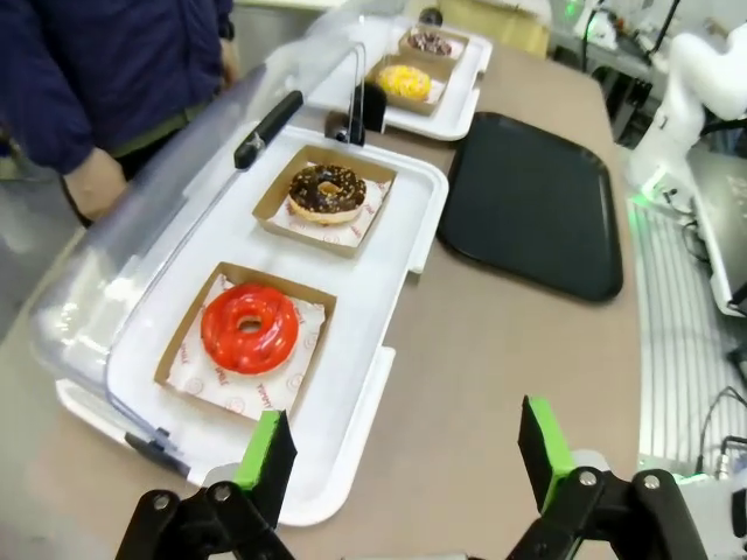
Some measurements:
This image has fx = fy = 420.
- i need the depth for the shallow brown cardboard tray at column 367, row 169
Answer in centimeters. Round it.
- The camera is 53cm from the shallow brown cardboard tray at column 367, row 169.
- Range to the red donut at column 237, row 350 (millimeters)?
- 356mm.
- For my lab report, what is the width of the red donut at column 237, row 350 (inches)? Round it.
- 4in wide.
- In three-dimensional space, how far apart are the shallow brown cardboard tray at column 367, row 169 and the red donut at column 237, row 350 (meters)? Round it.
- I'd say 0.30m.
